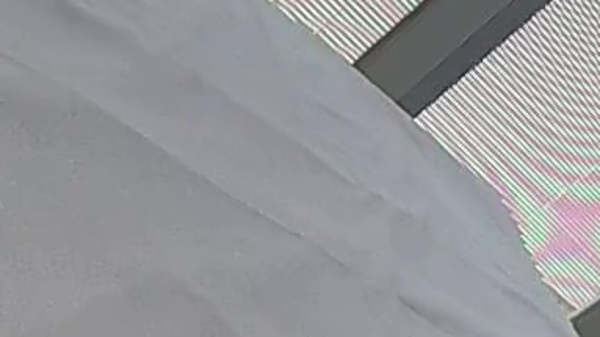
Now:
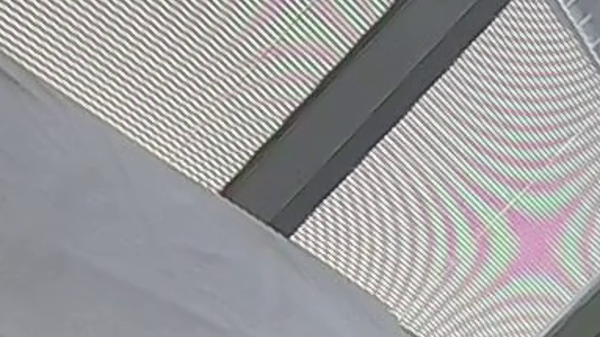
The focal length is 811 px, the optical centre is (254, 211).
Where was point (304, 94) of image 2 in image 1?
out of view
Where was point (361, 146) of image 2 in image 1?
[497, 33]
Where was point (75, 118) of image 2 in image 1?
out of view
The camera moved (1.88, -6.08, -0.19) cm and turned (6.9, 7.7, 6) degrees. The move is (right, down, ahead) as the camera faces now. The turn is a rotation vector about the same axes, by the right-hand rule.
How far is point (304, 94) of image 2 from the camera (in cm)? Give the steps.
Match in image 1: out of view, so can't triangulate
Estimated depth ≈ 158.0 cm
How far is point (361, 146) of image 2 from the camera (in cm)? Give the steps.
Match in image 1: (497, 33)
Lens distortion: too large to triangulate
Estimated depth ≈ 153.2 cm
